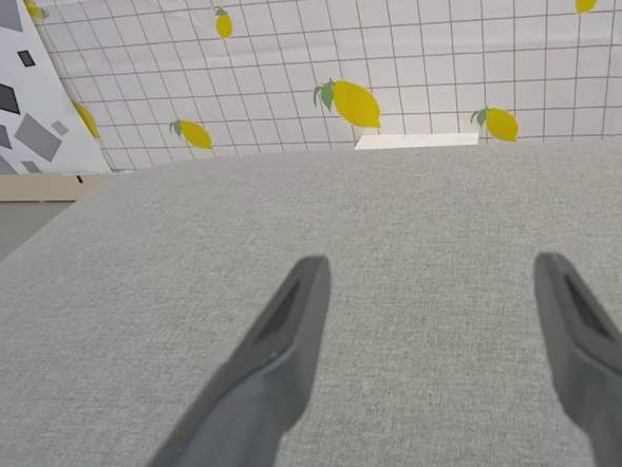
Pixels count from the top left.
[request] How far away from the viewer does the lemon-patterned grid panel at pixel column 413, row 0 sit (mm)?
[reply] 785 millimeters
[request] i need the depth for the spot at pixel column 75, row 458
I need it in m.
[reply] 0.228 meters
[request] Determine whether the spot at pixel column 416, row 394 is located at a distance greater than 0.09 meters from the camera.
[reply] yes
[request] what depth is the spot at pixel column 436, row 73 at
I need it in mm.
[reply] 840 millimeters
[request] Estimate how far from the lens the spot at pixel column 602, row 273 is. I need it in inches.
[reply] 9.0 inches
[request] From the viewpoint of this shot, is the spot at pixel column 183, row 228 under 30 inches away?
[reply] yes
